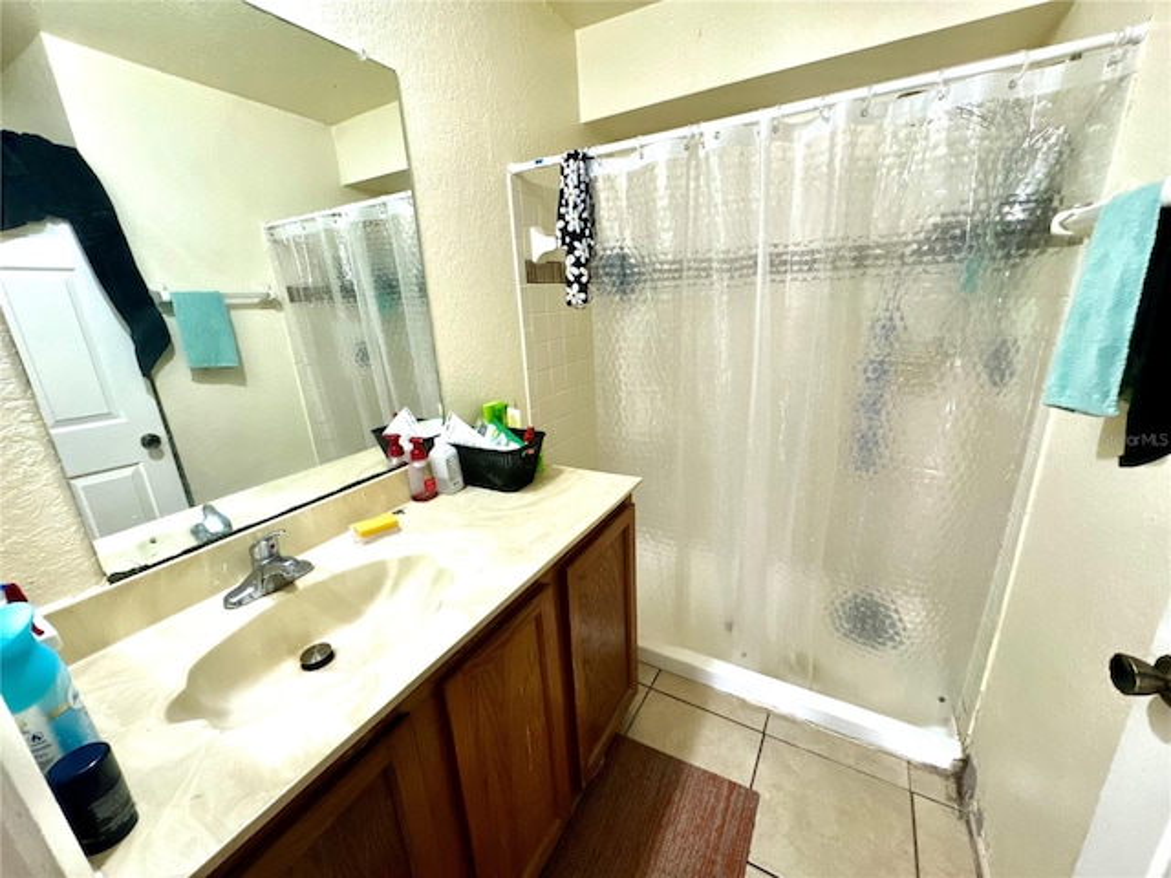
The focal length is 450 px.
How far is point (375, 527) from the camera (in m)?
1.03
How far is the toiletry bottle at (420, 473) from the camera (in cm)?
120.8
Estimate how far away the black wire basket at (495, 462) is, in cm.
123.6
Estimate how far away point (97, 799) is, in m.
0.43
